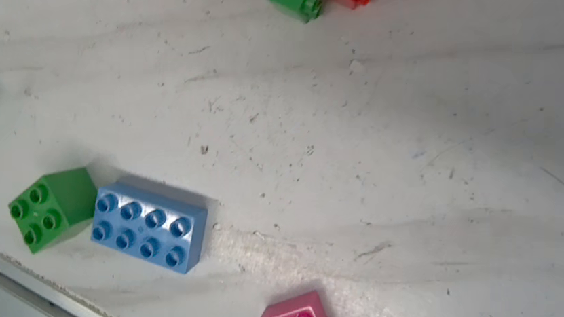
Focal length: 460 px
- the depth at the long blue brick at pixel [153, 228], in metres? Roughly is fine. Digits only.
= 0.25
